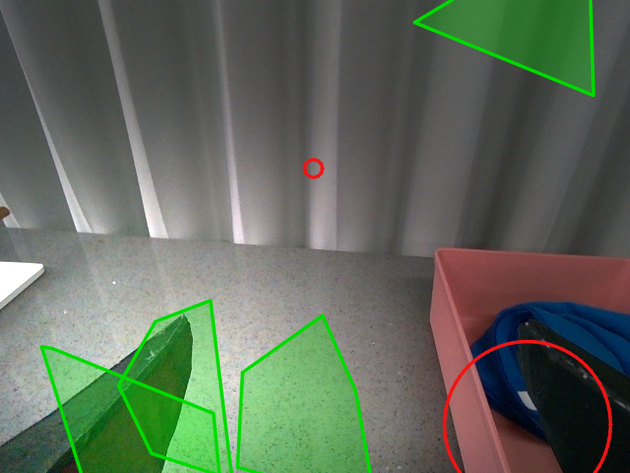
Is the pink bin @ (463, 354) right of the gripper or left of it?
right

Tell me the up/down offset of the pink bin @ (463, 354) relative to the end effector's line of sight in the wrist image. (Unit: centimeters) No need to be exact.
down 19 centimetres

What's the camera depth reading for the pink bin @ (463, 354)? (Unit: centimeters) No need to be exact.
35 centimetres

